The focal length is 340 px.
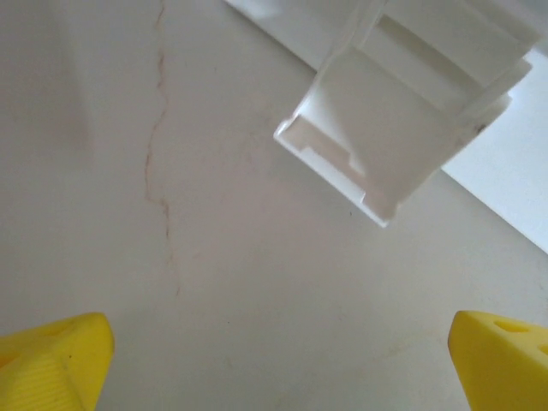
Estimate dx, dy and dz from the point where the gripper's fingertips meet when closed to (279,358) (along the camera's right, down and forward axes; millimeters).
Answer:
(0, 18, 21)

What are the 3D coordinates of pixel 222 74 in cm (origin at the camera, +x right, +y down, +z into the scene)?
(-2.2, -5.4, 13.9)

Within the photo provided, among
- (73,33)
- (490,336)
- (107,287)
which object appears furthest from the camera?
(73,33)

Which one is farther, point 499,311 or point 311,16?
point 311,16

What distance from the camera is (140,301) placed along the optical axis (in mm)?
116

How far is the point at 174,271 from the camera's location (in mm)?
119

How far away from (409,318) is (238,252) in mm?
66

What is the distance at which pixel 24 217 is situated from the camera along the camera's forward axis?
4.72 inches

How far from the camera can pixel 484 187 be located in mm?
129

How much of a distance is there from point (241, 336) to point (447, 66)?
103mm

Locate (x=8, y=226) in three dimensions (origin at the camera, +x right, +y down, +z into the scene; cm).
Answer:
(-9.5, 0.8, 11.9)

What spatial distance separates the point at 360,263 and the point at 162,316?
0.239ft

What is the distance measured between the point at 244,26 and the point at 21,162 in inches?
4.09

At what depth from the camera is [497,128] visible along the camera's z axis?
5.19 inches

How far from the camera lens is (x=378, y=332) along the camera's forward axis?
119mm

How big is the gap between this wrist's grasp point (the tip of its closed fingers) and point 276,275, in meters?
0.029

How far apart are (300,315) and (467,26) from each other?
3.83 inches

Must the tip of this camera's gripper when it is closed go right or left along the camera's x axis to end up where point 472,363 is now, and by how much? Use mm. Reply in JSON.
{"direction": "right", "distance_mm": 48}

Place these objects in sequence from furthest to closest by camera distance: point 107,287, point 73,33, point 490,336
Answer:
1. point 73,33
2. point 107,287
3. point 490,336

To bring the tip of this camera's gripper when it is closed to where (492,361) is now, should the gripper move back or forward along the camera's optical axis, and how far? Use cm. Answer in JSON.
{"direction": "back", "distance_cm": 1.7}

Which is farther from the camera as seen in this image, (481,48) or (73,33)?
(73,33)

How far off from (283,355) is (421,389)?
4.9 cm

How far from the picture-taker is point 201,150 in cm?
13.1

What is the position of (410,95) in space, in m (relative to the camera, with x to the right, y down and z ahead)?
(0.040, -0.032, 0.098)

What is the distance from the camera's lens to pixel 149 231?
0.122 meters

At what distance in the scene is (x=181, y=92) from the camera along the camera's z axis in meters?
0.136

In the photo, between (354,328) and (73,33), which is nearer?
(354,328)
